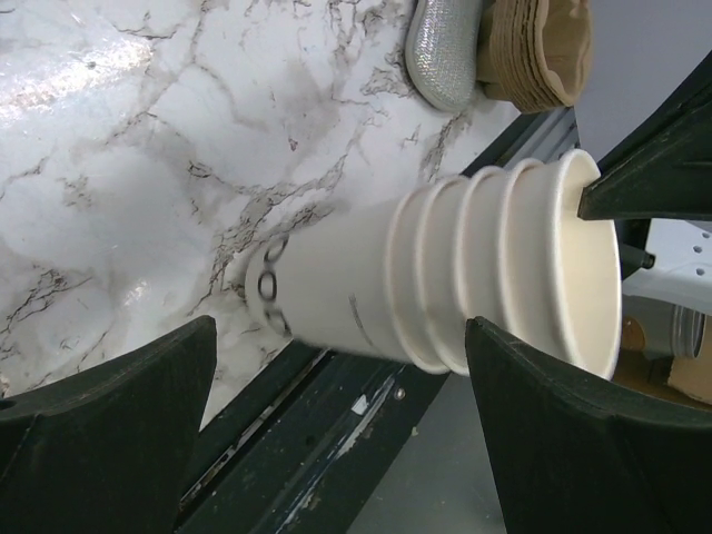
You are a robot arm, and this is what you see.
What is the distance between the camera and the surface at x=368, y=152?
0.336m
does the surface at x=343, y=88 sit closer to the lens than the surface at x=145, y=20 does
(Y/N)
N
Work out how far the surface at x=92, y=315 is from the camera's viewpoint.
0.207m
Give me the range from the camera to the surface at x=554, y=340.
0.135m
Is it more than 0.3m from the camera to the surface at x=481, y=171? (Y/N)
N
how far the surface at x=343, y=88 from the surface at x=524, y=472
0.283m
